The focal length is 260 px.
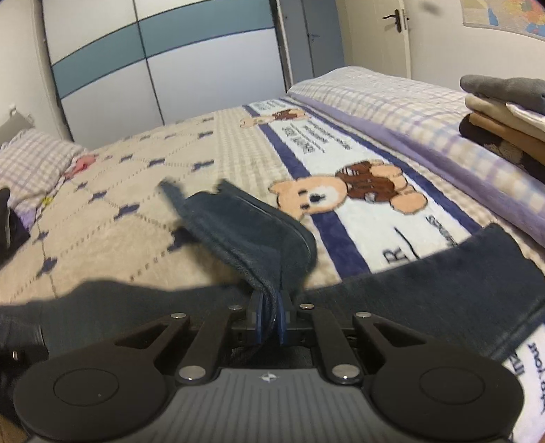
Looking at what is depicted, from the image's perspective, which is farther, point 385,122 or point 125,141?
point 125,141

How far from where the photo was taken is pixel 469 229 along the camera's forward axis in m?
0.270

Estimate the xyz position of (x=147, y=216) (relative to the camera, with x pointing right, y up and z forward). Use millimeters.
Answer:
(-228, 10, 437)

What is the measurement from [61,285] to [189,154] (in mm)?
498

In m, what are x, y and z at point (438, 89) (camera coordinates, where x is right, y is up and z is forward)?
(0.567, 0.458, 0.672)

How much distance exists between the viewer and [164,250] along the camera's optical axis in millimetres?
348

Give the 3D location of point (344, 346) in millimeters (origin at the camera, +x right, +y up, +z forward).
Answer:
(20, -35, 65)

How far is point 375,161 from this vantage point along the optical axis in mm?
455

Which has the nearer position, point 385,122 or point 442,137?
point 442,137

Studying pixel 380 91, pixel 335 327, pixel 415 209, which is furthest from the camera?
pixel 380 91

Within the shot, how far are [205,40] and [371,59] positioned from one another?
4.480 feet

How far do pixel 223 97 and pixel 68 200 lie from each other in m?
1.265

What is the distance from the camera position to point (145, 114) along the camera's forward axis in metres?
1.551

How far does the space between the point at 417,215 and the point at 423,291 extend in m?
0.135

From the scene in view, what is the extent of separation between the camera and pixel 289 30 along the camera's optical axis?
282.9 centimetres

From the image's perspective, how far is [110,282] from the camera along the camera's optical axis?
0.255 m

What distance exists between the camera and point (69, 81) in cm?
124.5

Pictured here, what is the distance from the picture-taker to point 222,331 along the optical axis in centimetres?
7.6

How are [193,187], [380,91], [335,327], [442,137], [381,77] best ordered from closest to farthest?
1. [335,327]
2. [442,137]
3. [193,187]
4. [380,91]
5. [381,77]

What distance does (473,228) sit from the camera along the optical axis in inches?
10.55

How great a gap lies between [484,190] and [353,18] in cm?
235.0

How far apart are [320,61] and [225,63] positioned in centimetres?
226.2

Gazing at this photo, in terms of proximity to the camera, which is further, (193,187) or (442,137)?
(193,187)
